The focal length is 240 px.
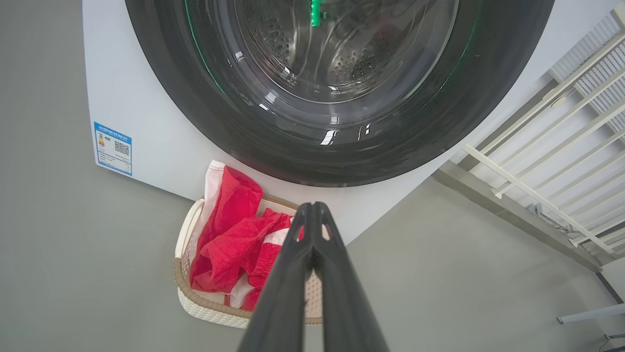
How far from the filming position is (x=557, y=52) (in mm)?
281

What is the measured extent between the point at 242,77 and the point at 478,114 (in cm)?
34.5

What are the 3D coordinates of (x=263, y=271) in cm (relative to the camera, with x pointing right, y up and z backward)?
(-8.3, -14.1, -39.5)

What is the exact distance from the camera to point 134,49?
0.311 m

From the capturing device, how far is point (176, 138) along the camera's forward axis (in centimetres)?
40.4

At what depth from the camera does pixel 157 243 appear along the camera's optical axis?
0.442 m

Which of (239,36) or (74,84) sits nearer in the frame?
(239,36)

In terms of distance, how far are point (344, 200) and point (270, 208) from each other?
0.511 feet

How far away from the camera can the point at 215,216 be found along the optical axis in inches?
16.56

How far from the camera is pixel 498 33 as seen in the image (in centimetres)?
27.2

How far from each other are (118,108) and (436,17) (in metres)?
0.488

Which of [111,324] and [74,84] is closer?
[111,324]

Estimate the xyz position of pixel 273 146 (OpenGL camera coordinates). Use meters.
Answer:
(-0.068, 0.069, -0.403)

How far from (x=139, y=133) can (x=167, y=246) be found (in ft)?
0.701

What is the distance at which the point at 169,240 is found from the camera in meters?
0.457

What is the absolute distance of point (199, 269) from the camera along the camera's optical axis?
39.2cm

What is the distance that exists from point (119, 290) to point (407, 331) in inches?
28.05

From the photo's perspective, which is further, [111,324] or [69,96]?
[69,96]

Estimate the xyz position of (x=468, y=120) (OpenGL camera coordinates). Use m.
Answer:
(0.222, 0.095, -0.333)

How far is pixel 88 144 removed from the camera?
0.466 meters

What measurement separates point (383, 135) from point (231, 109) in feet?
0.818
